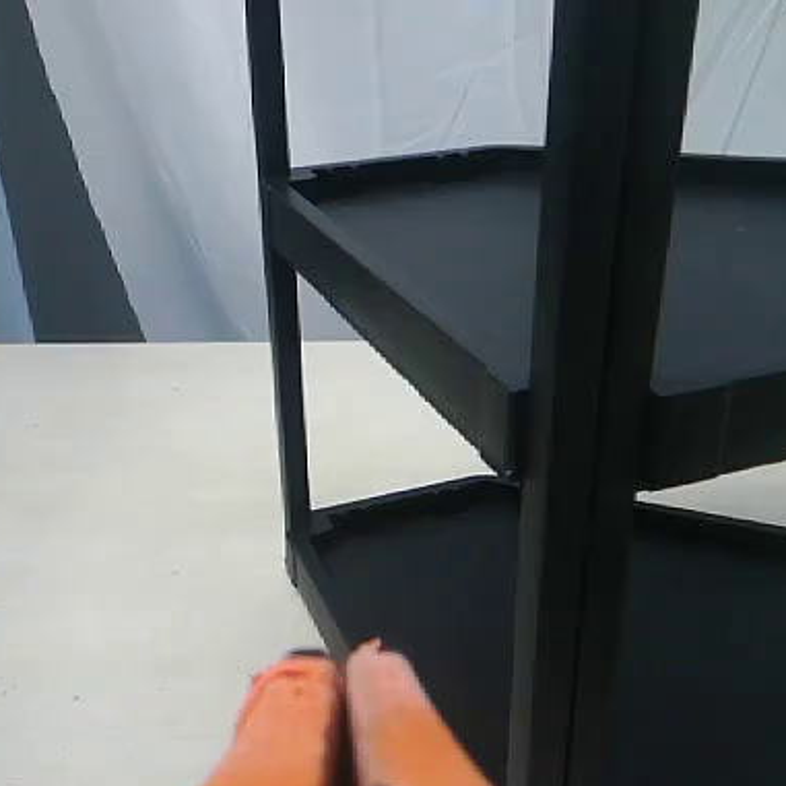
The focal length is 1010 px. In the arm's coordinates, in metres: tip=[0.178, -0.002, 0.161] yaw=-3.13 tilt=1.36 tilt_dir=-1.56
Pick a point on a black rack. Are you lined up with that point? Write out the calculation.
Black rack: pixel (605, 475)
Spot straight below the gripper: below the image
Error right in the image ~ 0.053 m
Error up in the image ~ 0.085 m
Image right, in the arm's axes = (cos(yaw), sin(yaw)) = (cos(-3.13), sin(-3.13)) = (-1.000, -0.012)
Image up, in the arm's axes = (-sin(yaw), cos(yaw)) = (0.012, -1.000)
Move = error right * image right + error up * image up = 0.053 * (-1.000, -0.012) + 0.085 * (0.012, -1.000) = (-0.052, -0.086) m
Goal = tip + move = (0.178, -0.002) + (-0.052, -0.086) = (0.126, -0.088) m
Length of the move = sqrt((-0.052)**2 + (-0.086)**2) = 0.100 m
Lined up (within 0.02 m)? 0.100 >= 0.02, so no
